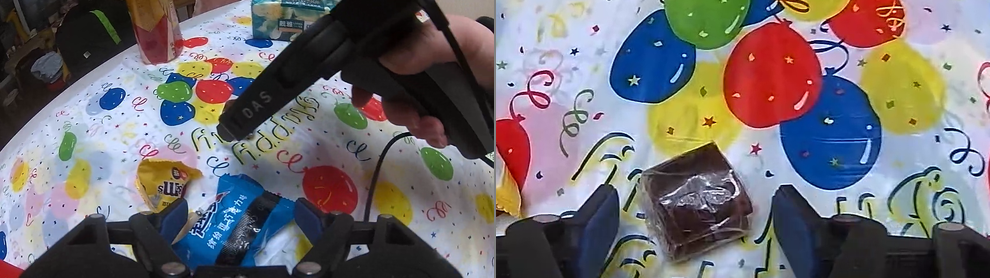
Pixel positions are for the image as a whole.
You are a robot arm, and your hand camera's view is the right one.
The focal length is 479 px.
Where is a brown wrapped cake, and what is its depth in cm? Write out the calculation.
Position in the image: (698, 207)
Edge pixels: (650, 221), (741, 183)
Apparent size = sqrt((741 - 650)**2 + (221 - 183)**2) = 99 px
Actual size ~ 3.3 cm
Distance = focal length * actual size / apparent size = 479 * 3.3 / 99 = 16.0 cm
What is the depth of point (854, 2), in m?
0.22
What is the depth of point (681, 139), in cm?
19.1
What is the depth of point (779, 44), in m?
0.21
